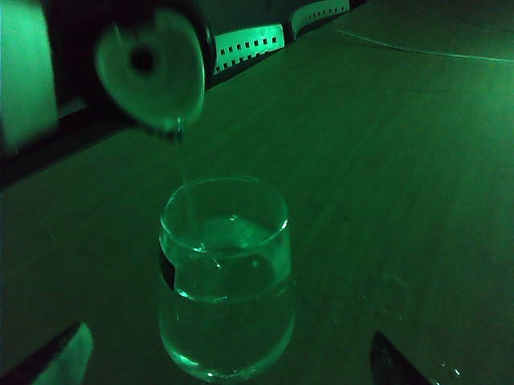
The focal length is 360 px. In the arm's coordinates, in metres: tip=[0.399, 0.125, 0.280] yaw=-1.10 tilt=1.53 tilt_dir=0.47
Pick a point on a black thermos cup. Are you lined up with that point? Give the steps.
Black thermos cup: pixel (148, 68)
Going straight down, the gripper lands: below the picture
Error right in the picture ≈ -0.040 m
Error up in the picture ≈ 0.096 m
Picture right, in the arm's axes = (cos(yaw), sin(yaw)) = (cos(-1.10), sin(-1.10)) = (0.454, -0.891)
Picture up, in the arm's axes = (-sin(yaw), cos(yaw)) = (0.891, 0.454)
Move = error right × picture right + error up × picture up = -0.040 × (0.454, -0.891) + 0.096 × (0.891, 0.454) = (0.067, 0.079) m
Goal = tip + move = (0.399, 0.125) + (0.067, 0.079) = (0.466, 0.204) m
Length of the move = √(0.067² + 0.079²) = 0.104 m
Lined up (within 0.02 m)? 0.104 ≥ 0.02, so no
